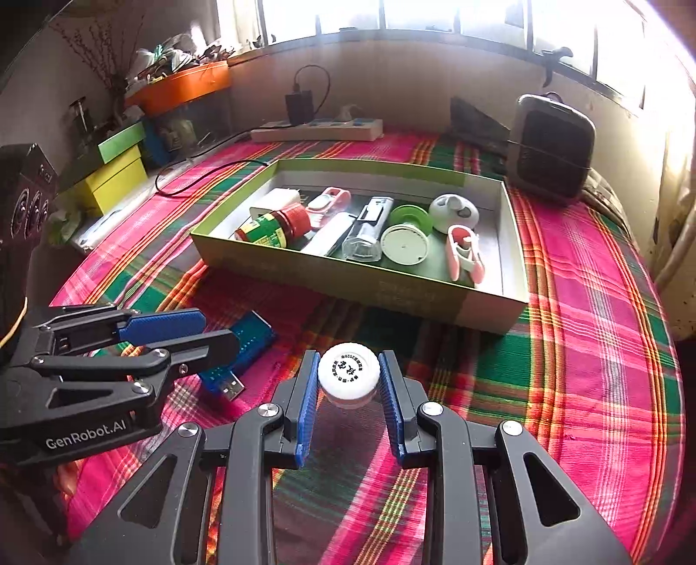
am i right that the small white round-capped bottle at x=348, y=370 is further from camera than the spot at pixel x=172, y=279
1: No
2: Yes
1: No
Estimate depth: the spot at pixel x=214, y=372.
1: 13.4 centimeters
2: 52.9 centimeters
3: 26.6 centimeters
1: 13.4 centimeters
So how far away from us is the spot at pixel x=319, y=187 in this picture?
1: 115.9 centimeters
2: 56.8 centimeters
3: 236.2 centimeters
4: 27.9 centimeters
4: 27.9 centimeters
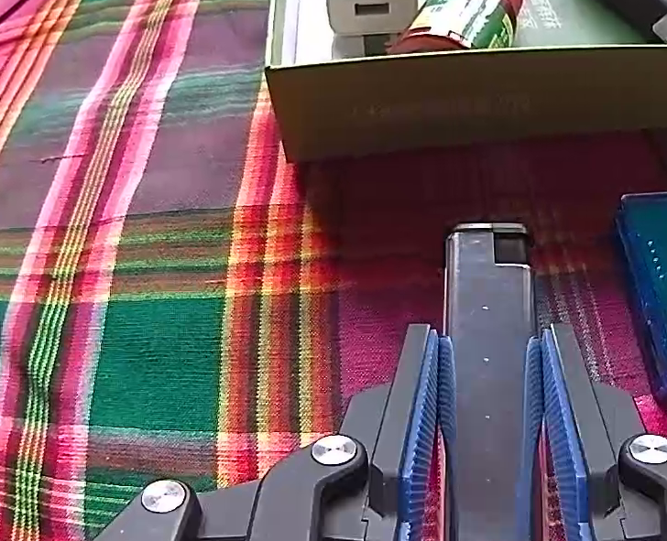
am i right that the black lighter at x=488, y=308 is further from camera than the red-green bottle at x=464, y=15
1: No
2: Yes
1: No
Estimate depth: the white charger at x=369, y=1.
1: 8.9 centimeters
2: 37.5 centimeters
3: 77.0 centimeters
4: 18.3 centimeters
4: 18.3 centimeters
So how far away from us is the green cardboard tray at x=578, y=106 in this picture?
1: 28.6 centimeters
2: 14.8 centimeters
2: 14.8 centimeters
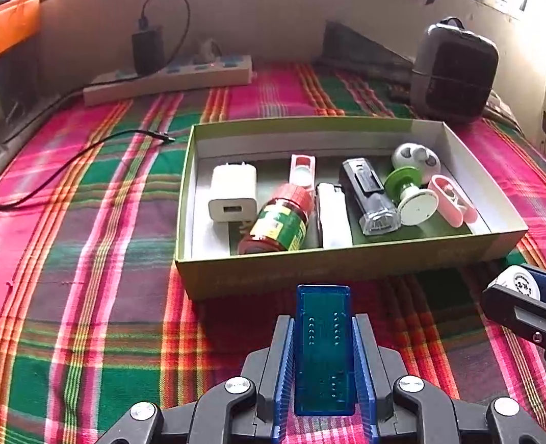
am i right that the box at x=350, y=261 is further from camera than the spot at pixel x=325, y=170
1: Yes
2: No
2: No
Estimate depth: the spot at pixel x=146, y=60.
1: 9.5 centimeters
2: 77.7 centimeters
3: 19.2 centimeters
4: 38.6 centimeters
4: 38.6 centimeters
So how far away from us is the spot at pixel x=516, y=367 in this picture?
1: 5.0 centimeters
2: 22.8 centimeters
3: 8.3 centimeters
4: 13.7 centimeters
4: 13.7 centimeters
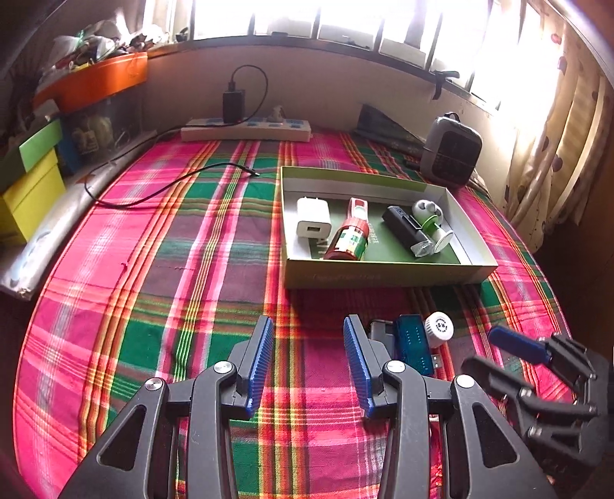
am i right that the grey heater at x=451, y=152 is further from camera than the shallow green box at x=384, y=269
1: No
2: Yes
2: Yes
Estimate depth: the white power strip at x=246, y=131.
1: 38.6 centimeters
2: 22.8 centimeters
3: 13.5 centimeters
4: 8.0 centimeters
1: 38.6 centimeters
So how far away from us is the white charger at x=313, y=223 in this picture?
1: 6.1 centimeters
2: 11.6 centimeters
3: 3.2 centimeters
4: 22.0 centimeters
4: 22.0 centimeters
